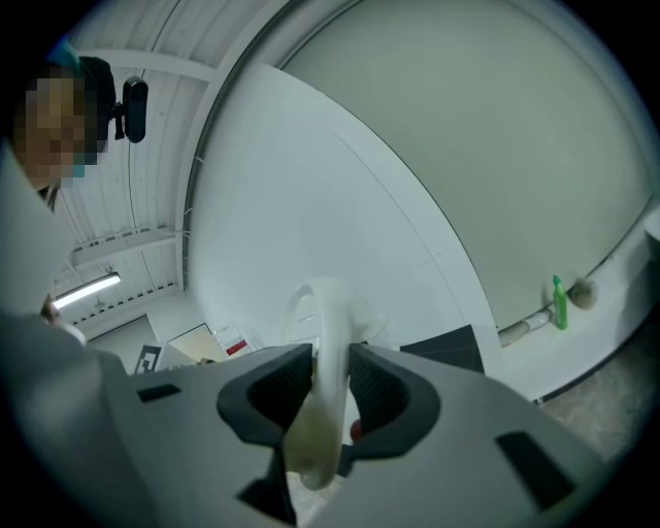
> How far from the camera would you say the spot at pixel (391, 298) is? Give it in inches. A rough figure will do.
About 20 inches.
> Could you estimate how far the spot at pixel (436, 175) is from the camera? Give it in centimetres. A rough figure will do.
It's roughly 35 centimetres from the lens.
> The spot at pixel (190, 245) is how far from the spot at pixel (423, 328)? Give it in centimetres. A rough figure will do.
They're about 243 centimetres apart.
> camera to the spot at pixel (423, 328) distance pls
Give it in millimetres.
The spot at pixel (423, 328) sits about 471 millimetres away.
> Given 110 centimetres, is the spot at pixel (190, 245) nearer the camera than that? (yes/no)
no
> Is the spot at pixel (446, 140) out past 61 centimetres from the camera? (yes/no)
no
